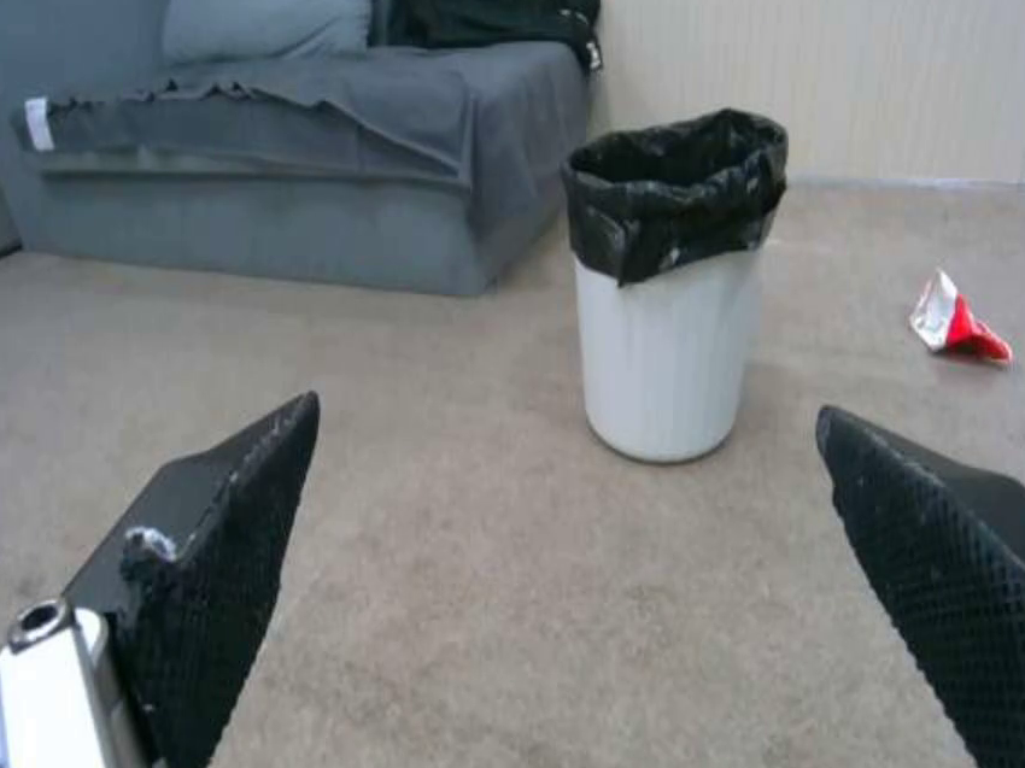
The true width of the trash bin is 19 centimetres.
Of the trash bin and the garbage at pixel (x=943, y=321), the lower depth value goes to the trash bin.
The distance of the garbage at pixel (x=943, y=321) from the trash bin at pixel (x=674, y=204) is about 53 centimetres.
